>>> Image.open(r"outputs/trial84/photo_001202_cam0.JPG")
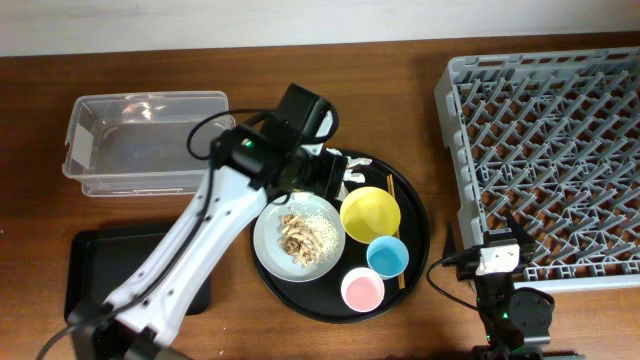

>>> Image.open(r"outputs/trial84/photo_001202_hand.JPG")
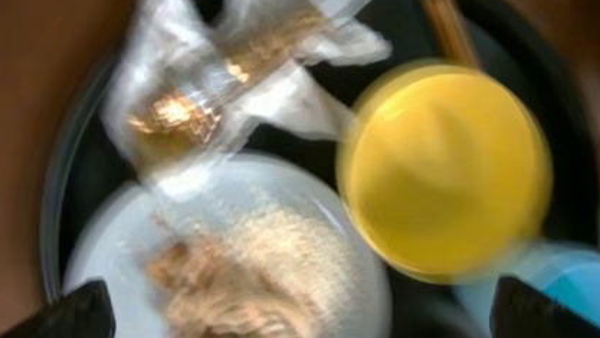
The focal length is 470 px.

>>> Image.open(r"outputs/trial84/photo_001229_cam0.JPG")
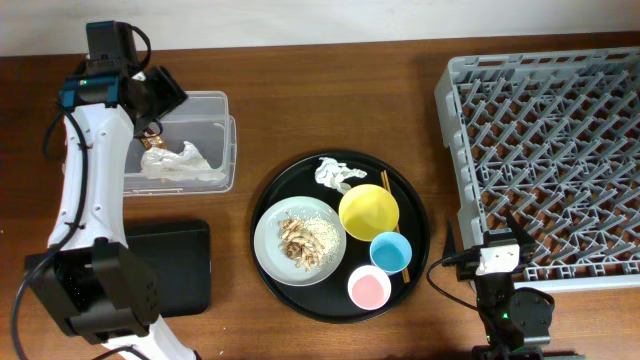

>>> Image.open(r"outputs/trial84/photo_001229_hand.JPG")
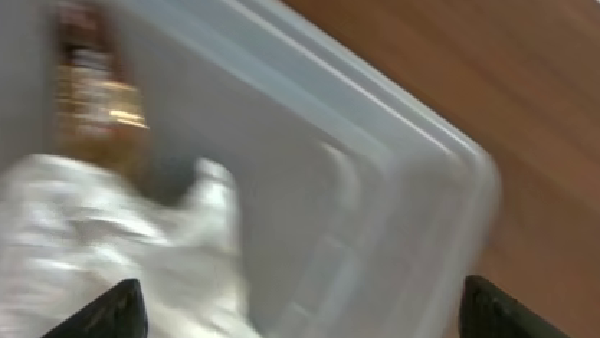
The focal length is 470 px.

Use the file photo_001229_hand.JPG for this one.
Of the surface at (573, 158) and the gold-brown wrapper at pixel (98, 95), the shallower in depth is the gold-brown wrapper at pixel (98, 95).
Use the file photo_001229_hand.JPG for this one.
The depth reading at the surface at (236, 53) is 28.1 cm.
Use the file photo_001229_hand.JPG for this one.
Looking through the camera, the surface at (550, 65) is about 35.1 cm away.
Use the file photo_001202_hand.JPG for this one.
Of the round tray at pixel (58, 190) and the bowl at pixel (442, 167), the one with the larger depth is the bowl.
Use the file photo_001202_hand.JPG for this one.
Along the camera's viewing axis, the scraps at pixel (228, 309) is 28.5 cm out.
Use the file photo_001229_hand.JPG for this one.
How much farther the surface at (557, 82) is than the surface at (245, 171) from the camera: 6.5 cm.
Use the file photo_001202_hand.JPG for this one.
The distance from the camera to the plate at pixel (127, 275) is 28.3 cm.
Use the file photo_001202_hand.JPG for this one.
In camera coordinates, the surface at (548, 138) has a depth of 32.5 cm.
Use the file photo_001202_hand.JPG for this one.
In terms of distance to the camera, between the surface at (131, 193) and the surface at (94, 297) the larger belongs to the surface at (131, 193).
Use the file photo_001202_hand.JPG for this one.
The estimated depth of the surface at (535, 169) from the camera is 27.9 cm.
